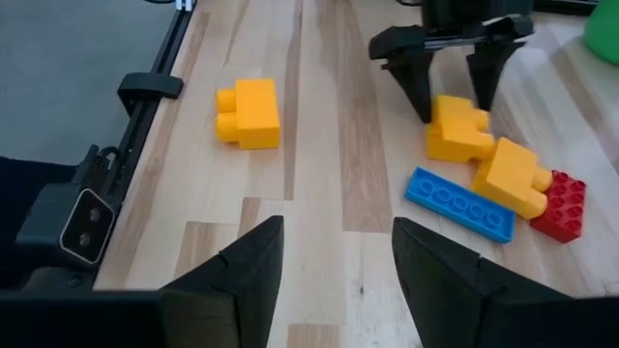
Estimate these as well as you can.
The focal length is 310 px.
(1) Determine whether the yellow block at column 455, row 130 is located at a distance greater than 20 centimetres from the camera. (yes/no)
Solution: yes
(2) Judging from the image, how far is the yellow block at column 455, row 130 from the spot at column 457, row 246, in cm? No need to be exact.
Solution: Somewhere around 26 centimetres.
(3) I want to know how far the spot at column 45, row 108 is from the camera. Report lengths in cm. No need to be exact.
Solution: About 127 centimetres.
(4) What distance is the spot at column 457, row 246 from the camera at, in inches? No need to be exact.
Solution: 3 inches or so.
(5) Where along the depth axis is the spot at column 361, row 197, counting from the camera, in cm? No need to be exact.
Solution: 29 centimetres or so.
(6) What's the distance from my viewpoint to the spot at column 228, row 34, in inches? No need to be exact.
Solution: 16 inches or so.
